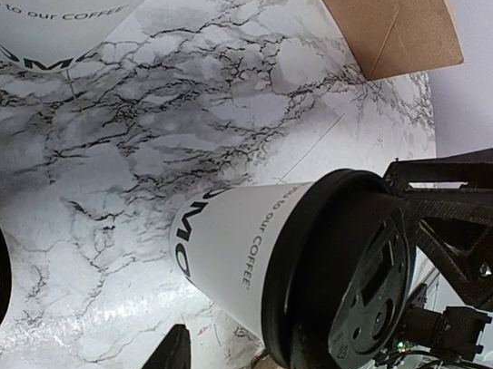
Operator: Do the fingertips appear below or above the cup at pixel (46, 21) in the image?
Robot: below
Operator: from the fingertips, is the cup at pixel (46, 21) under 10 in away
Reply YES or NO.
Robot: YES
